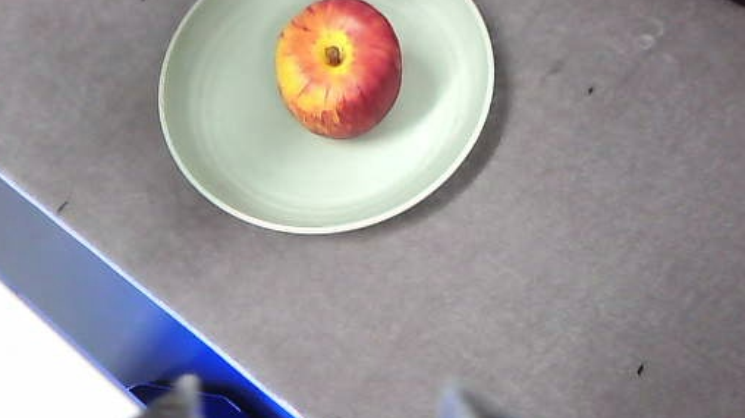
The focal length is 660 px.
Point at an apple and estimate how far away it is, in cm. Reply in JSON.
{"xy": [339, 66], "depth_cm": 34.9}
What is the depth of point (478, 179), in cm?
38.8
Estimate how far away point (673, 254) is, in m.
0.358
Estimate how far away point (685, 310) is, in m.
0.348
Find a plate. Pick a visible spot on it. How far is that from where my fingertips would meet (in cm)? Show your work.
Where the fingertips would meet: at (322, 399), depth ~ 13.4 cm
Plate: at (225, 115), depth ~ 42.3 cm
Forward = object depth - fingertip depth = 42.3 - 13.4 = 28.9 cm
Right of the fingertips ~ -6.2 cm
Down from the fingertips ~ -12.6 cm
Distance = sqrt(forward**2 + right**2 + down**2) = sqrt(28.9**2 + (-6.2)**2 + (-12.6)**2) = 32.1 cm
